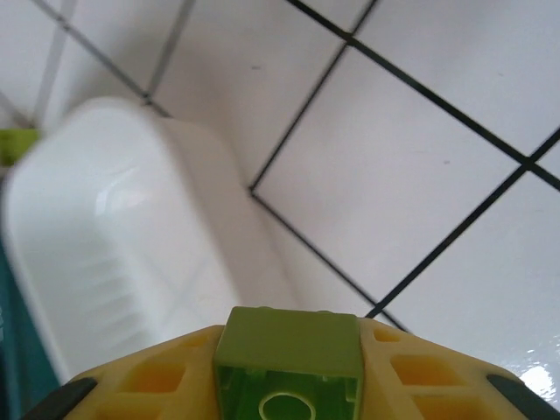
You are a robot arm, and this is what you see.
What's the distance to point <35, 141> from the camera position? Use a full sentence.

Looking through the camera, point <35, 141> is about 0.290 m away.

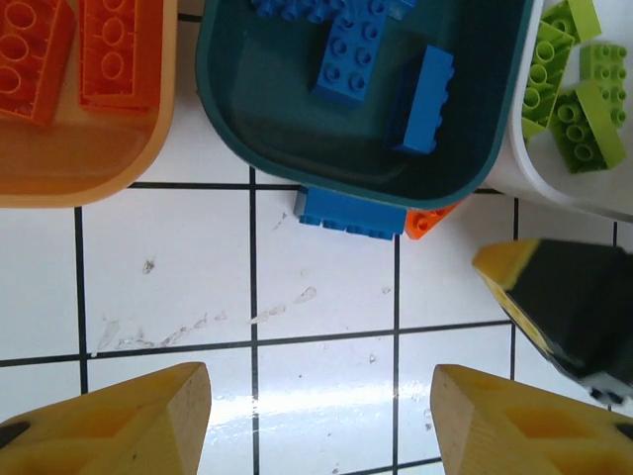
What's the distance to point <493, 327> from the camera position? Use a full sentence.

Looking through the camera, point <493, 327> is about 0.297 m away.

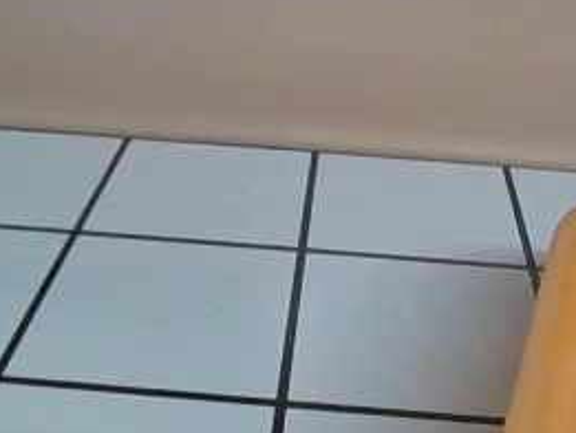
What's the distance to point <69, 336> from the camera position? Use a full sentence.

Looking through the camera, point <69, 336> is about 0.319 m away.

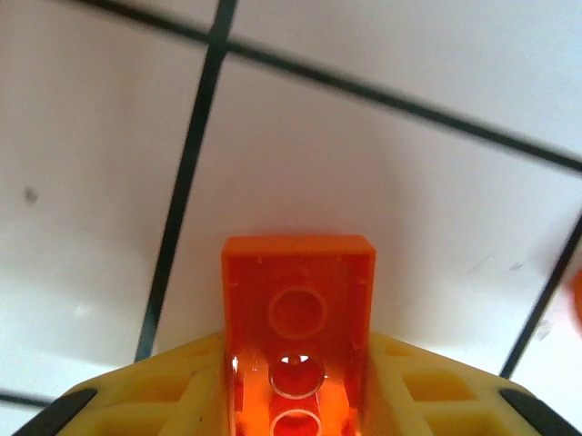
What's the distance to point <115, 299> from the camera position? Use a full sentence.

Looking through the camera, point <115, 299> is about 0.089 m away.

